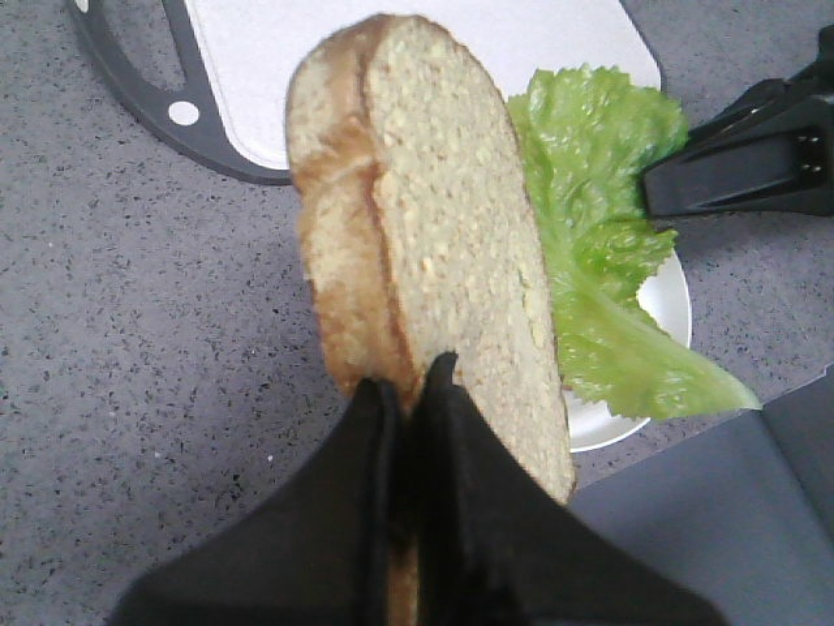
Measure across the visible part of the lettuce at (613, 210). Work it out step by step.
Physical size ~ 15.1 cm
Endpoints: (577, 70), (667, 417)
Size in pixels = sqrt((667 - 577)**2 + (417 - 70)**2) = 358 px
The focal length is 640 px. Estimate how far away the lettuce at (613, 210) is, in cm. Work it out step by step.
Depth = focal length * physical size / size in pixels = 640 * 15.1 / 358 = 27.0 cm
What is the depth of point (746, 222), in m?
0.424
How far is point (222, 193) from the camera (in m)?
0.335
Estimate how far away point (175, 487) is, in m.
0.273
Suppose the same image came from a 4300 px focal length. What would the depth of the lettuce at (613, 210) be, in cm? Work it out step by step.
Depth = focal length * physical size / size in pixels = 4300 * 15.1 / 358 = 181.4 cm
